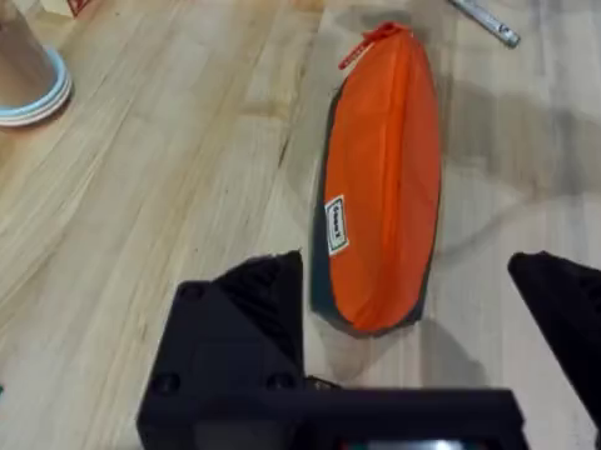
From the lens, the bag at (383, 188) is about 25.4cm away.
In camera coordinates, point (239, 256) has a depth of 33.0cm.
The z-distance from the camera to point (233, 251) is 33.1cm.
